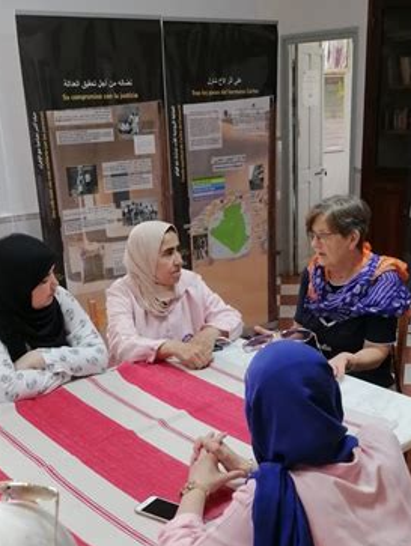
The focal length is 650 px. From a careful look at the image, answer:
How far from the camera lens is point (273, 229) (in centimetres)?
427

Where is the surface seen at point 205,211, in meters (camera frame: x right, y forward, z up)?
(0.00, 3.93, 0.36)

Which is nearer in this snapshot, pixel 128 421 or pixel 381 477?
pixel 381 477

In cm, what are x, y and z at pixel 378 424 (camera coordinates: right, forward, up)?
(30, 110, -26)

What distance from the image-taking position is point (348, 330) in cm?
231

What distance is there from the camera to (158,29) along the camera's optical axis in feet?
11.8

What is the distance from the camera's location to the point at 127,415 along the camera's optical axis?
1.65 meters

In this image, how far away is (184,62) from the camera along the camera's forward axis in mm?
3704

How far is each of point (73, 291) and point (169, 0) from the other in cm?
177

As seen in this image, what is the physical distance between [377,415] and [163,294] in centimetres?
94

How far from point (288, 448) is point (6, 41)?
2.97m

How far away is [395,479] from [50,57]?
280cm

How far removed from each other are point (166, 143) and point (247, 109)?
621 millimetres

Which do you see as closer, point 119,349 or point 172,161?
point 119,349

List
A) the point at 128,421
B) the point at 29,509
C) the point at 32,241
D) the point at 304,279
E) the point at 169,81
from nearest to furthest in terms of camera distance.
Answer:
1. the point at 29,509
2. the point at 128,421
3. the point at 32,241
4. the point at 304,279
5. the point at 169,81

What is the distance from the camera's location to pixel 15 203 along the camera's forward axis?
349cm

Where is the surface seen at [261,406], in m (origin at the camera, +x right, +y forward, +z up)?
(0.09, 1.01, -0.21)

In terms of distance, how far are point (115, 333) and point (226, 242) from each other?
1.99 meters

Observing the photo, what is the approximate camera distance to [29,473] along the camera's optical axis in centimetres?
139

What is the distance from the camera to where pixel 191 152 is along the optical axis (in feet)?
12.5

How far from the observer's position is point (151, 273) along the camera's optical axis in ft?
7.37

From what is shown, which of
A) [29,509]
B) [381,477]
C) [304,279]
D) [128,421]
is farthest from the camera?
[304,279]

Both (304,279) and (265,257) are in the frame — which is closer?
(304,279)
